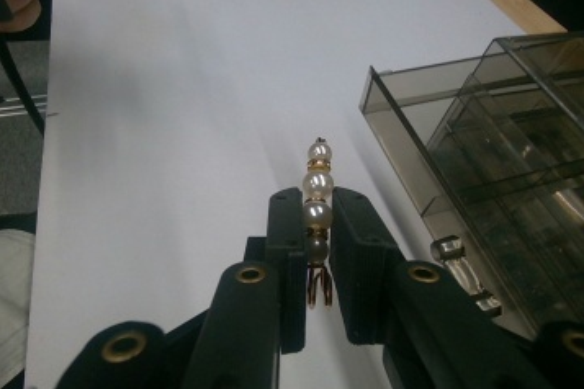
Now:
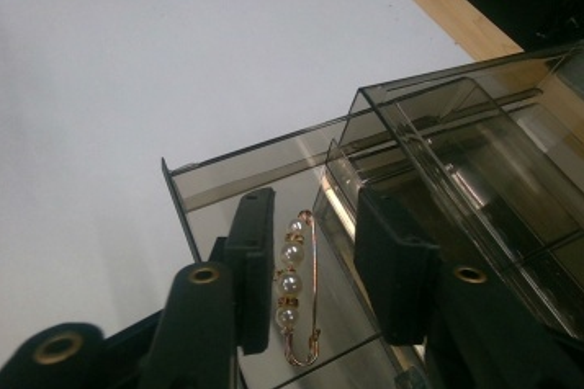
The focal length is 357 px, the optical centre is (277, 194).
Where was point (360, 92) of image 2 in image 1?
[495, 41]
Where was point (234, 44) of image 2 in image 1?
[354, 33]
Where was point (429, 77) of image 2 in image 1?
[545, 36]
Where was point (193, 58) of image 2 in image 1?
[323, 40]
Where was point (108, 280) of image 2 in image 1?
[275, 180]
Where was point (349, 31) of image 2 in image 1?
[446, 30]
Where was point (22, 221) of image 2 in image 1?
[211, 136]
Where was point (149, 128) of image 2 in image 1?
[294, 85]
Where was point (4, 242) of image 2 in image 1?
[200, 147]
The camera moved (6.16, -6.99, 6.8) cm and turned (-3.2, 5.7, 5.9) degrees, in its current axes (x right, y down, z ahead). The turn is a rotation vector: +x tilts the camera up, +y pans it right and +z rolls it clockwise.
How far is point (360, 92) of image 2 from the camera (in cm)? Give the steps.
In image 1: (495, 41)
Lens distortion: small
Corrected for the turn = (495, 41) rotated by (3.2, -5.7, -5.9) degrees = (437, 6)
Disparity in y = 6 - 92 = -86 px
Pixels from centre = 6 - 194 = -188 px
Depth = (focal length * move down - pixels from centre * move ahead) / disparity = (357 * (-6.99) - (-188) * 6.8) / (-86) = (-2495.43 - (-1278.4)) / (-86) = -1217.03 / (-86) = 14.2 cm
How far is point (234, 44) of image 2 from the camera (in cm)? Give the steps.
In image 1: (354, 33)
Lens distortion: small
Corrected for the turn = (354, 33) rotated by (3.2, -5.7, -5.9) degrees = (301, 5)
Disparity in x = 301 - 234 = 67 px
Pixels from centre = 301 - 277 = 24 px
Depth = (focal length * move right - pixels from centre * move ahead) / disparity = (357 * 6.16 - 24 * 6.8) / 67 = (2199.12 - 163.2) / 67 = 2035.92 / 67 = 30.4 cm
